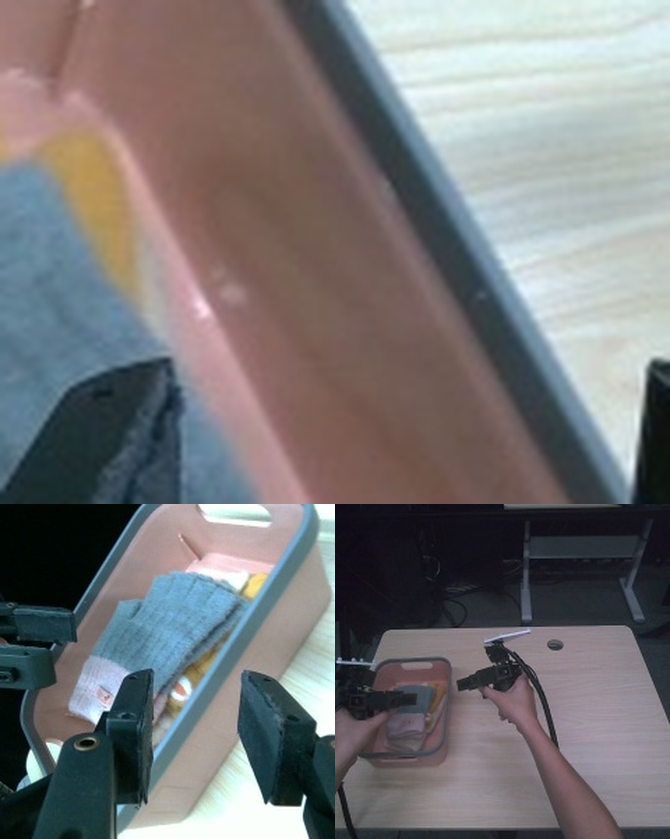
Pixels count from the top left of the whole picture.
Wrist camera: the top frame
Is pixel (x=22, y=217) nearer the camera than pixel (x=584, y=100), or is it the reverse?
pixel (x=22, y=217)
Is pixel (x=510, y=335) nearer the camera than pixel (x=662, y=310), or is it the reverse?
pixel (x=510, y=335)
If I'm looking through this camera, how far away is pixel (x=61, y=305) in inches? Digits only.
7.5
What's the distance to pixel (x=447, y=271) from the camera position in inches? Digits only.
7.7
